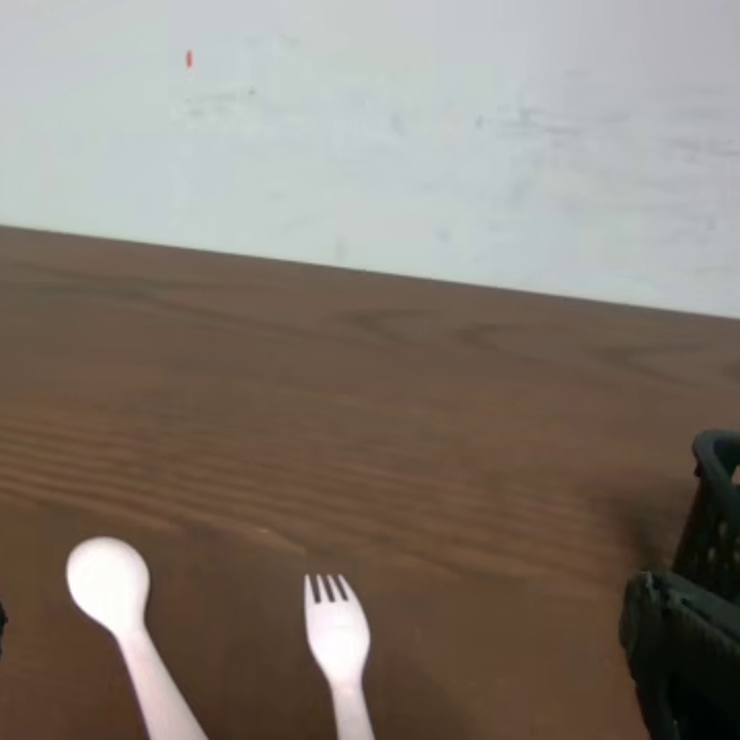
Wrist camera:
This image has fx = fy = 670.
Measured in the wrist cam image, the spoon at pixel (130, 621)'s vertical distance from the end effector's aim line is 5.6 in down.
